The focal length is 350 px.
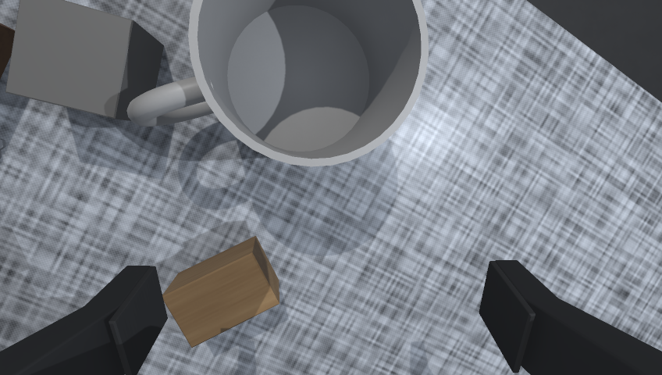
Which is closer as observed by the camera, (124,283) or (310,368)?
(124,283)

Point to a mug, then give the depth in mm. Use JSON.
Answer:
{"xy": [299, 75], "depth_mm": 204}

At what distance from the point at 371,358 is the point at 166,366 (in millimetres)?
131

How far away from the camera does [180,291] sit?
18.0cm

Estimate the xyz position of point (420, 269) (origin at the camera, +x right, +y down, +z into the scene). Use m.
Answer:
(0.060, 0.055, 0.237)

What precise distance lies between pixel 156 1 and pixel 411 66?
145 mm

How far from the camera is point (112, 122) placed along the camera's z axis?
0.196 meters

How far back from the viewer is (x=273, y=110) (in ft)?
0.670

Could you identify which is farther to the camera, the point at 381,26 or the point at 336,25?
the point at 336,25

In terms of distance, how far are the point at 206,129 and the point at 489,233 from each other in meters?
0.195

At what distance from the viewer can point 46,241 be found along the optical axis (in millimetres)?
199

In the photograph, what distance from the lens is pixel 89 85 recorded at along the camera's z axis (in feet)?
0.502

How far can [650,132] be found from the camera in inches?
9.82

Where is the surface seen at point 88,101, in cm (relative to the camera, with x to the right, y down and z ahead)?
(-10.6, -3.8, 15.4)

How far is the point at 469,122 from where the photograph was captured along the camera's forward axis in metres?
0.228

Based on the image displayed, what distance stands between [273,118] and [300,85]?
0.024 m

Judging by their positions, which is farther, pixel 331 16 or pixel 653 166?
pixel 653 166

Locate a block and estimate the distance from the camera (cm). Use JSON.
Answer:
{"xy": [222, 291], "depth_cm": 18.4}

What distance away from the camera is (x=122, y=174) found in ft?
0.657
